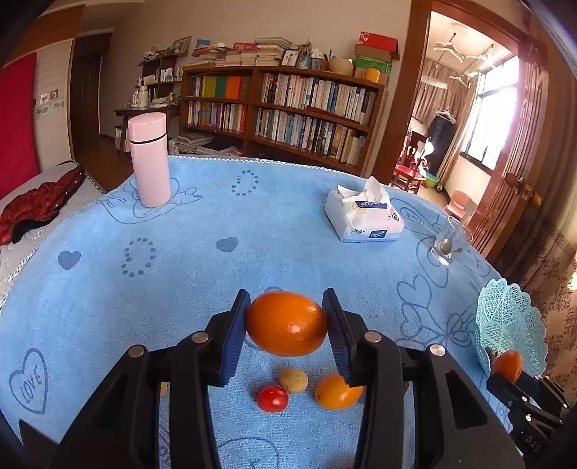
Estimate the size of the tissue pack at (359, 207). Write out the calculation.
True size ~ 10.4 cm
Endpoints: (349, 189), (378, 241)
Apparent size = sqrt((378 - 349)**2 + (241 - 189)**2) = 60 px
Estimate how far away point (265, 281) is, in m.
0.27
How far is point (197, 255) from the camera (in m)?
0.27
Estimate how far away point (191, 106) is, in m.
1.59
